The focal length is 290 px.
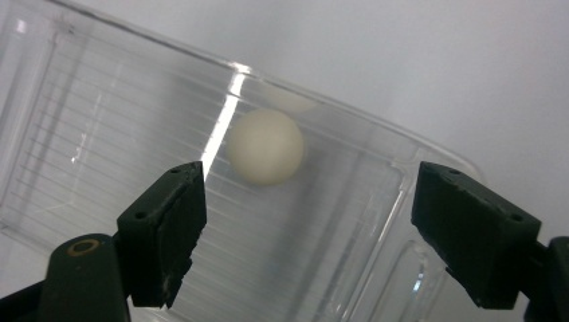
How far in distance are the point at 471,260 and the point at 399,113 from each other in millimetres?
114

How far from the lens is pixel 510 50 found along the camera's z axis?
163 millimetres

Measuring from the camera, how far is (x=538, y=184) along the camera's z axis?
164mm

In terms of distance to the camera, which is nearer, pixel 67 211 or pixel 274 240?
pixel 274 240

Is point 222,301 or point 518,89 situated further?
point 222,301

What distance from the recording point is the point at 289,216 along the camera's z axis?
0.600 ft

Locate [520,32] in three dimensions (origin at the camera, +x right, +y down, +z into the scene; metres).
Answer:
(0.132, -0.072, 0.162)

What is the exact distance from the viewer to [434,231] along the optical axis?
88 mm

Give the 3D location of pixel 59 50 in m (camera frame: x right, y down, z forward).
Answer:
(-0.157, -0.078, 0.202)

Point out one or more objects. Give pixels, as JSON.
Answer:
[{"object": "white ball", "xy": [265, 146]}]

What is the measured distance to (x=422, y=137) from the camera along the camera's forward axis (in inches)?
6.74

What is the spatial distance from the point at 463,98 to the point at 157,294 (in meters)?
0.179

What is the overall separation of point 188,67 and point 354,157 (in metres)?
0.121

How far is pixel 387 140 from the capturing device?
174 millimetres

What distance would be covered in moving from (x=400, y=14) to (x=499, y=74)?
0.066 meters

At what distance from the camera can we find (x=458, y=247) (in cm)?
7.9

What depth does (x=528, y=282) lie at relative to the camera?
0.217ft
